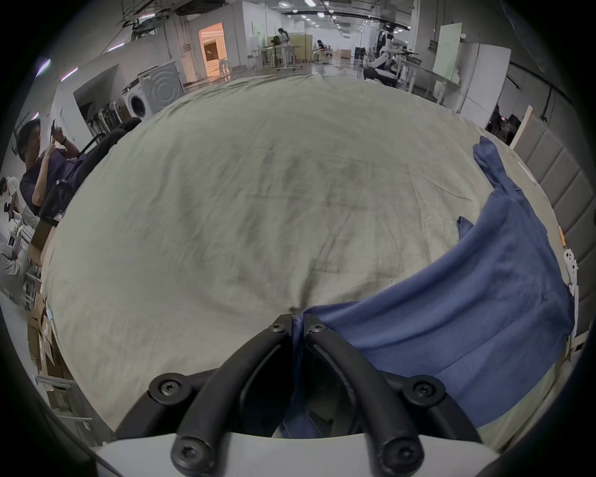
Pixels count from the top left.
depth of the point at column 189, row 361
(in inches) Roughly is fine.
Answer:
It's 4 in away.
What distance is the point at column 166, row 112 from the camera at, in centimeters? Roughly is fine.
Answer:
Its depth is about 44 cm.
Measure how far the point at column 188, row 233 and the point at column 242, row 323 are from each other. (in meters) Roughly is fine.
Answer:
About 0.10 m, straight-line.
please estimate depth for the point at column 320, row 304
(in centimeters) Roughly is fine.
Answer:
Approximately 12 cm.
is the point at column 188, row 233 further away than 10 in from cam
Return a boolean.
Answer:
False
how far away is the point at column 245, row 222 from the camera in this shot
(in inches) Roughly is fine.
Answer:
About 6 in.
